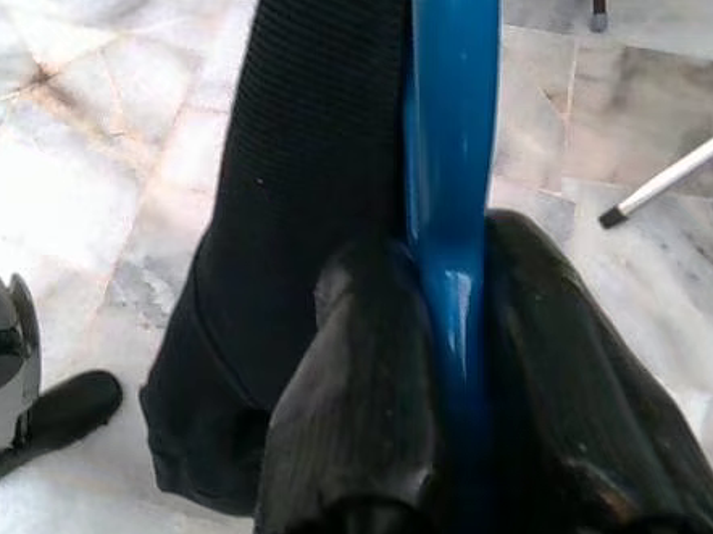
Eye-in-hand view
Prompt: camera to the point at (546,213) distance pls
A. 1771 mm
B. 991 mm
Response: B

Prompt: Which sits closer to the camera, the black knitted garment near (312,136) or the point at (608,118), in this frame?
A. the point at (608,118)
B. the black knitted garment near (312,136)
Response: B

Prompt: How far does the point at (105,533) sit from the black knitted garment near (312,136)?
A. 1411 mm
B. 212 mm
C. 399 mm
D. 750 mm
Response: D

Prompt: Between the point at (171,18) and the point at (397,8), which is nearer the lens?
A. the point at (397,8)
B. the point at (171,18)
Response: A

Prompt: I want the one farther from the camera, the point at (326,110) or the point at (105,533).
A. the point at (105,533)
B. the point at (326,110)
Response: A

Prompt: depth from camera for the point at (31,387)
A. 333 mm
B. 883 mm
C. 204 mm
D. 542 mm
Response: D

